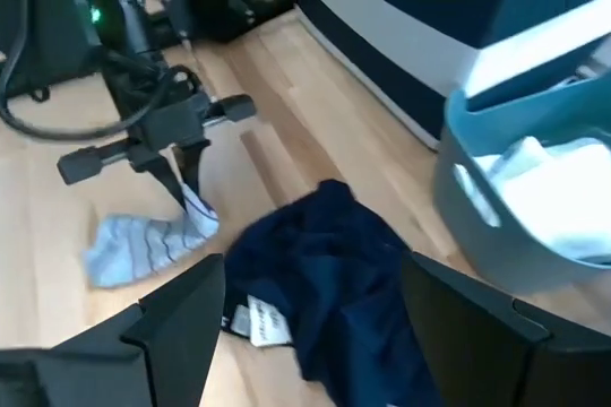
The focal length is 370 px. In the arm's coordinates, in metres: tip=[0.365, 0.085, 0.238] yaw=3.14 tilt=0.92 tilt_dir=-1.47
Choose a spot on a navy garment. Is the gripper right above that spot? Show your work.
Navy garment: pixel (313, 259)
Spot straight below the gripper: (330, 366)
Error right in the picture ≈ -0.009 m
Error up in the picture ≈ 0.083 m
Picture right, in the arm's axes = (cos(yaw), sin(yaw)) = (cos(3.14), sin(3.14)) = (-1.000, 0.002)
Picture up, in the arm's axes = (-sin(yaw), cos(yaw)) = (-0.002, -1.000)
Move = error right * picture right + error up * picture up = -0.009 * (-1.000, 0.002) + 0.083 * (-0.002, -1.000) = (0.009, -0.083) m
Goal = tip + move = (0.365, 0.085) + (0.009, -0.083) = (0.374, 0.002) m
Distance to move = sqrt(0.009^2 + (-0.083)^2) = 0.083 m
Lined up (within 0.02 m)? 0.083 >= 0.02, so no
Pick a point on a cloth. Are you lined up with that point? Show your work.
Cloth: pixel (139, 244)
Spot straight below the gripper: (330, 366)
Error right in the picture ≈ -0.190 m
Error up in the picture ≈ 0.124 m
Picture right, in the arm's axes = (cos(yaw), sin(yaw)) = (cos(3.14), sin(3.14)) = (-1.000, 0.002)
Picture up, in the arm's axes = (-sin(yaw), cos(yaw)) = (-0.002, -1.000)
Move = error right * picture right + error up * picture up = -0.190 * (-1.000, 0.002) + 0.124 * (-0.002, -1.000) = (0.190, -0.124) m
Goal = tip + move = (0.365, 0.085) + (0.190, -0.124) = (0.555, -0.039) m
Distance to move = sqrt(0.190^2 + (-0.124)^2) = 0.227 m
Lined up (within 0.02 m)? 0.227 >= 0.02, so no
